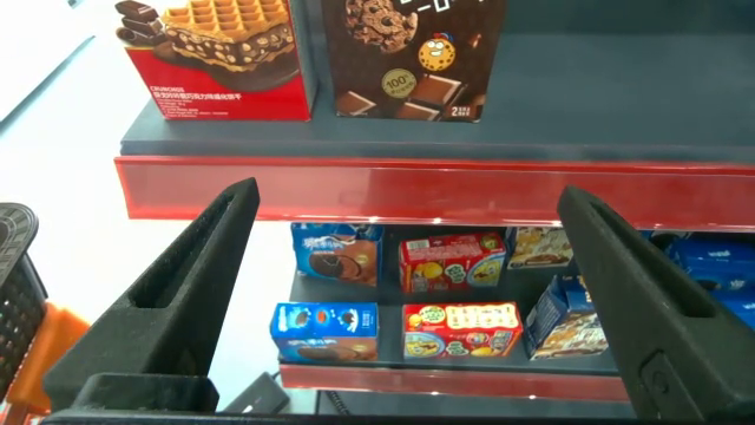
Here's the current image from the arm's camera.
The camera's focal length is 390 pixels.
Query: How long do you think the red box located at (450, 329) is, in centimetres?
Result: approx. 14.3 centimetres
Query: What's the distance from my viewpoint to the waffle box located at (218, 52), in centimetres?
Result: approx. 20.6 centimetres
Query: Please, the length of the cookie box located at (321, 331), in centimetres?
Result: approx. 12.8 centimetres
